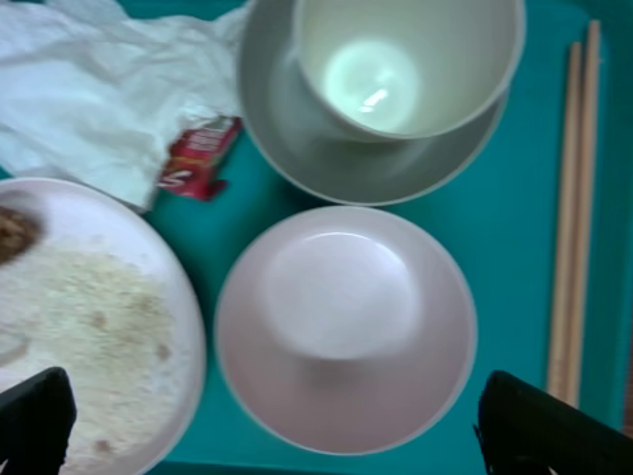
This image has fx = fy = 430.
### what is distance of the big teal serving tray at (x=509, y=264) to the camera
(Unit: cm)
24.9 cm

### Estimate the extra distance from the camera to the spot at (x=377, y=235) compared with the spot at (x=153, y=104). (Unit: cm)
3.6 cm

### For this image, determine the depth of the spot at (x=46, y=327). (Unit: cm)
23.7 cm

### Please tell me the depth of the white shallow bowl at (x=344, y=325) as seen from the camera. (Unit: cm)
24.7 cm

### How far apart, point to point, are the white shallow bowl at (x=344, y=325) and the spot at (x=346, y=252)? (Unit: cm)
4.2 cm

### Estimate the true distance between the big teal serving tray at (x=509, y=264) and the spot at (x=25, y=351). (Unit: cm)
28.5 cm

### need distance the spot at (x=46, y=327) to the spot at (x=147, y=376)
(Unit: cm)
6.6 cm

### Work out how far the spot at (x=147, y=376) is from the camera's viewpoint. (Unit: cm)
24.7 cm

